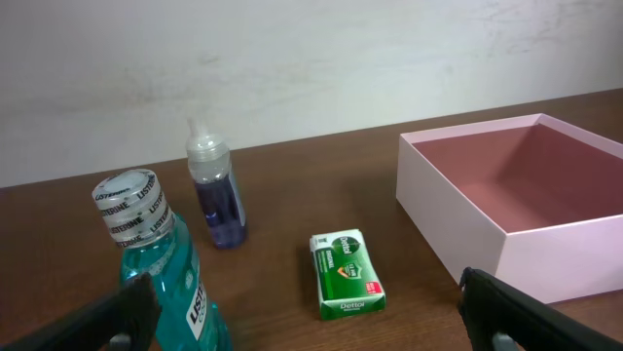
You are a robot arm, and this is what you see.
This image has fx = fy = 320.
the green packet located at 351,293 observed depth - 268mm
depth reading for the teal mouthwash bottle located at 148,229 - 164mm
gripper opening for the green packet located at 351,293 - 50mm
